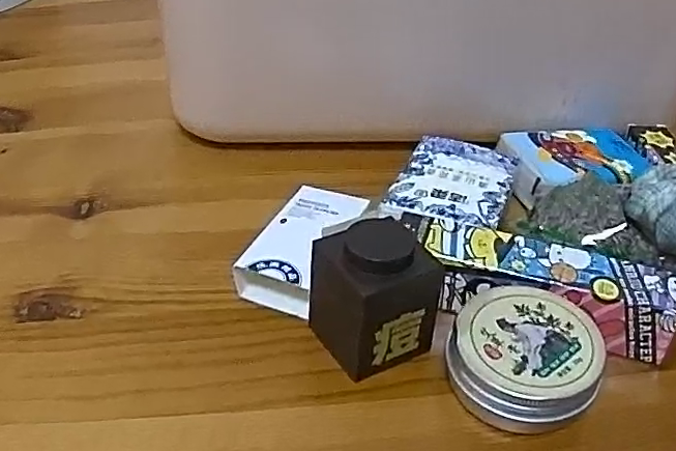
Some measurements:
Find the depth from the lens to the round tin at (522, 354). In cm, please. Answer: Maybe 24.8 cm.
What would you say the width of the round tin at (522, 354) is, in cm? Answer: I'd put it at 5.2 cm.
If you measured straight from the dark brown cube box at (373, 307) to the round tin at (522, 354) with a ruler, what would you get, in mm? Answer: About 52 mm, straight-line.
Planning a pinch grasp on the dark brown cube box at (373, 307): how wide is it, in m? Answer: Approximately 0.051 m.
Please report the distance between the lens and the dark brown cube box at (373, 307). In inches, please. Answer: I'd estimate 9.5 in.
